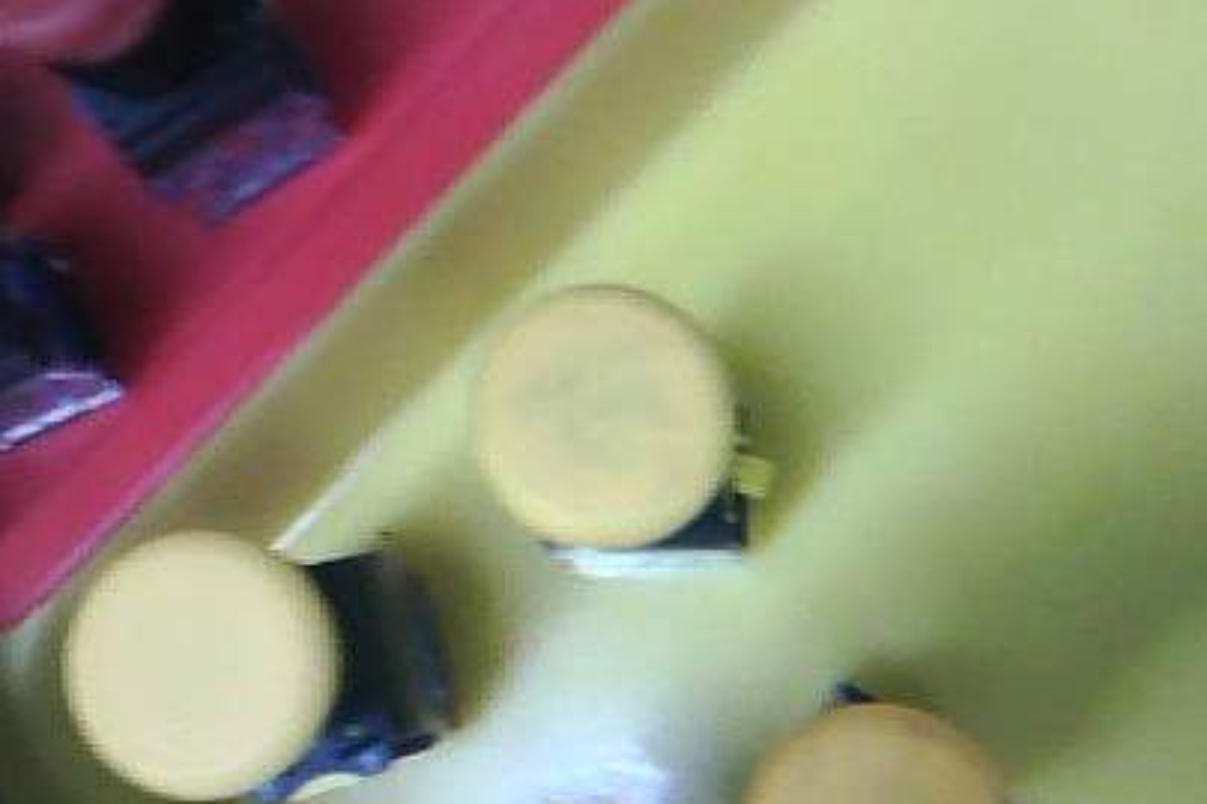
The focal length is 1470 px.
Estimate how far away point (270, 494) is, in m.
0.28
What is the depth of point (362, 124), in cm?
29.1
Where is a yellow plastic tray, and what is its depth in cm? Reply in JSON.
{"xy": [1154, 228], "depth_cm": 27.5}
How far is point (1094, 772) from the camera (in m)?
0.27
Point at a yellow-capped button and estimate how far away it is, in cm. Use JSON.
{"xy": [198, 653], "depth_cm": 20.6}
